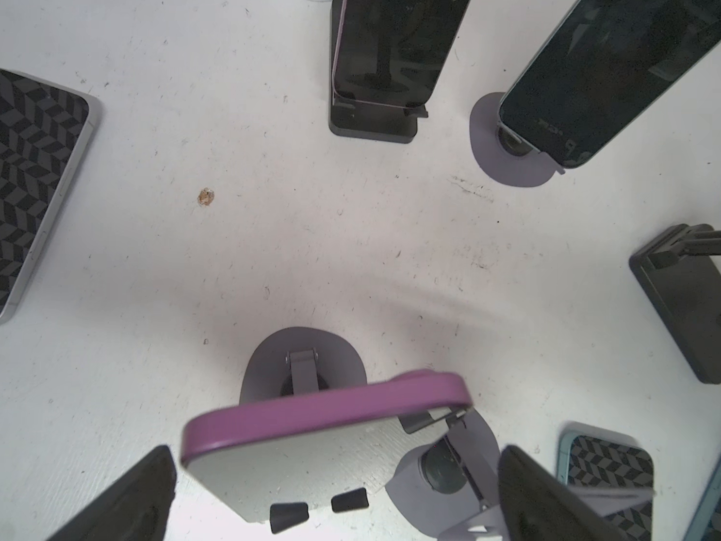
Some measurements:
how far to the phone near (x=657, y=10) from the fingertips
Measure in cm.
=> approx. 26.7 centimeters
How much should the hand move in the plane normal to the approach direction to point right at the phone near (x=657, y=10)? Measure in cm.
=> 17.7 centimeters to the right, 13.0 centimeters up
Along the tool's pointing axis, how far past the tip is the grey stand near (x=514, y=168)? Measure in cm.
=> approx. 22.7 centimeters
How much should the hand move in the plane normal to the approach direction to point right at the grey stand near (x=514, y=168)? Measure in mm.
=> 163 millimeters to the right, 41 millimeters up
